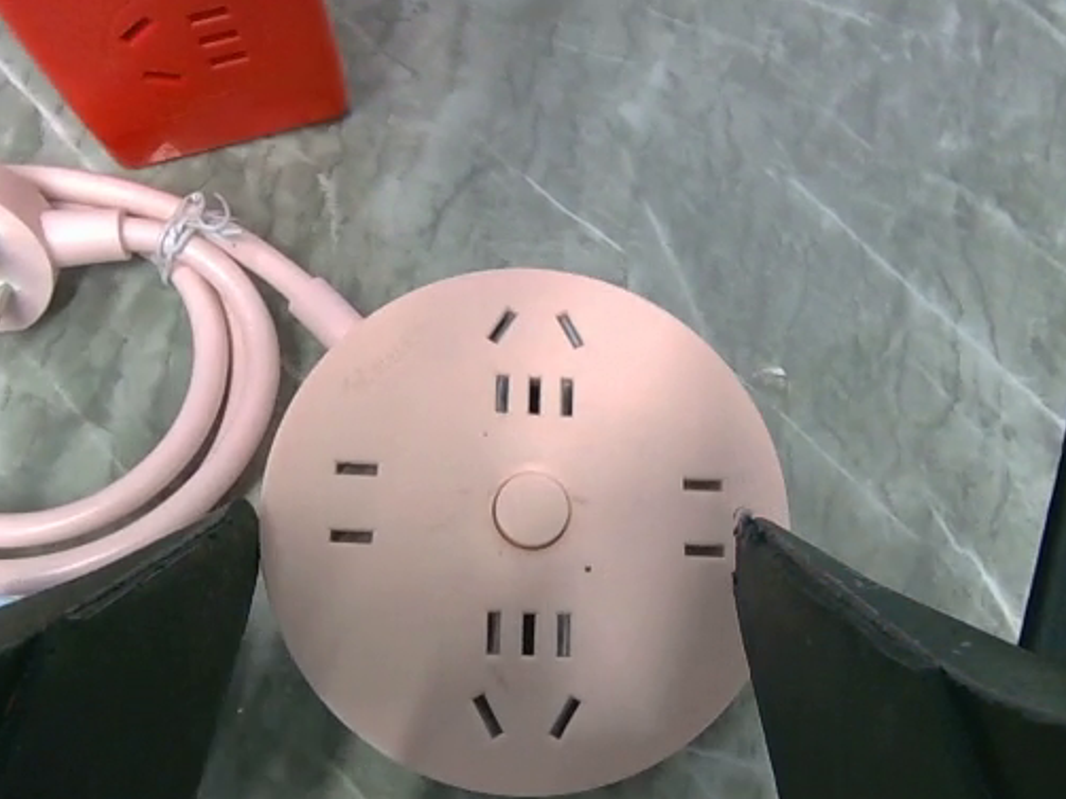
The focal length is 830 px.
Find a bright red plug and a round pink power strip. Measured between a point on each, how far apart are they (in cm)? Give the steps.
Bright red plug: pixel (179, 30), depth ≈ 16.4 cm
Round pink power strip: pixel (513, 471), depth ≈ 16.9 cm
Offset across the image ≈ 11.0 cm
Depth offset = 16.9 − 16.4 = 0.5 cm
Straight-line distance = √(offset across the image² + depth offset²) = √(11.0² + 0.5²) = 11.0 cm
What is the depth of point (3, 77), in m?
0.202
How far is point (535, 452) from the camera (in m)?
0.170
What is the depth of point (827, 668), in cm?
10.3
